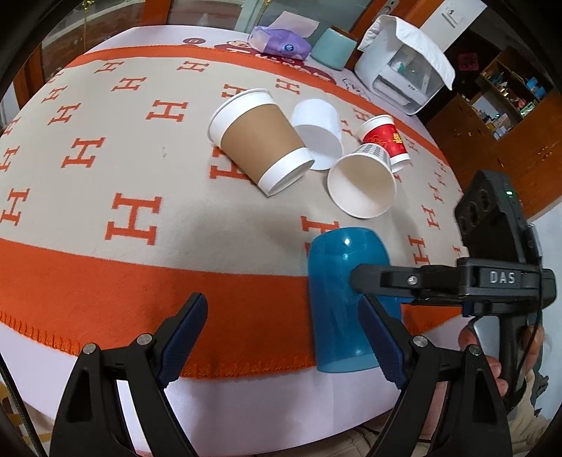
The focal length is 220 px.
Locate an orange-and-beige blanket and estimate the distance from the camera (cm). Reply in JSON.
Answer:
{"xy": [105, 169], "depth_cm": 14.6}

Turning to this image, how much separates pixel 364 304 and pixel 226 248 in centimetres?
11.0

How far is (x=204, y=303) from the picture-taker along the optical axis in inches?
4.23

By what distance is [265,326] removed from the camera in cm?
15.2

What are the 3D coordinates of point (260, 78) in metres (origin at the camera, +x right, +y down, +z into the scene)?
(-0.034, -0.276, 0.298)

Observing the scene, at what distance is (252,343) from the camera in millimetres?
143

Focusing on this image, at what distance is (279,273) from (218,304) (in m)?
0.055

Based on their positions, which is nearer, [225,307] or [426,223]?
[225,307]

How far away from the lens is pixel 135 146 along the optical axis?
0.166 meters

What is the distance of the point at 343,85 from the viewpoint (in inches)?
17.27

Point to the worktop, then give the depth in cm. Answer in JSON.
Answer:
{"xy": [246, 394], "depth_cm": 12.6}

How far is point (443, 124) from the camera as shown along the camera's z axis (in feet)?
4.830

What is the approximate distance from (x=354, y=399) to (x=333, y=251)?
0.143 metres

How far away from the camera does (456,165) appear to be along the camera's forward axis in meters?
1.391

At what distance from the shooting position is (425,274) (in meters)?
0.097

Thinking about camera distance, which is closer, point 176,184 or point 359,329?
point 359,329

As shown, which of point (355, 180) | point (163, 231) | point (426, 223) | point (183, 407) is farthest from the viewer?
point (426, 223)

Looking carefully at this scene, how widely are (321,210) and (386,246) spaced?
0.095 metres

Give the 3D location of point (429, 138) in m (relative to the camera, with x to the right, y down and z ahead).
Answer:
(0.549, -0.366, 0.588)
